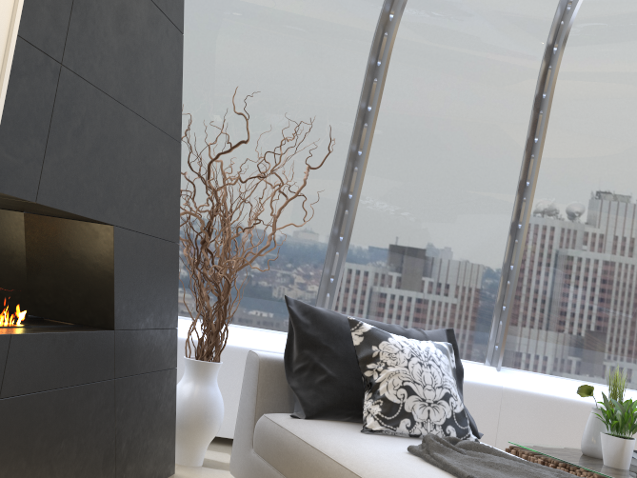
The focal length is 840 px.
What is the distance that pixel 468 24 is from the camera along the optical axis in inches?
217

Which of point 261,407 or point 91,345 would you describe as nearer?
point 91,345

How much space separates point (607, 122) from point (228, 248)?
2689mm

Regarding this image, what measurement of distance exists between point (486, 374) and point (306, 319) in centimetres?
204

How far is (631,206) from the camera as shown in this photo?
223 inches

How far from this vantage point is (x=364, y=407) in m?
3.87

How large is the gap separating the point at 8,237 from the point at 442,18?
3.40 meters

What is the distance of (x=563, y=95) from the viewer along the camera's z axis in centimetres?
572

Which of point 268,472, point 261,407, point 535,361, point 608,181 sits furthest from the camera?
point 535,361

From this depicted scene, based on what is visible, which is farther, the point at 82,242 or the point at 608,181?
the point at 608,181

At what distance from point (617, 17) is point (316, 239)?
2402 millimetres

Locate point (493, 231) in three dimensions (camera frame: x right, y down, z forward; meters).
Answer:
(1.23, -0.05, 5.97)

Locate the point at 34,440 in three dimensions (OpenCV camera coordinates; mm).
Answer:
(-933, 662, 2758)

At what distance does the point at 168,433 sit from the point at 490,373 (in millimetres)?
2548

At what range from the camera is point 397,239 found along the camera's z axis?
590 cm

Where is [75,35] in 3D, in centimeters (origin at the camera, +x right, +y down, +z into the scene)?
(-77, -64, 263)

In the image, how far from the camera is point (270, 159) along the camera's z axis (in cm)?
565

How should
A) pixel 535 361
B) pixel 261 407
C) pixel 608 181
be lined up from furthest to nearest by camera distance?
pixel 535 361, pixel 608 181, pixel 261 407

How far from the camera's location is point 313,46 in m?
5.49

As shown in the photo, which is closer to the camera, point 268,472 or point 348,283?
point 268,472

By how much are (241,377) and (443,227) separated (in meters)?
1.75

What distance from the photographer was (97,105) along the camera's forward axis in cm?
285

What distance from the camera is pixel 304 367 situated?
4133mm
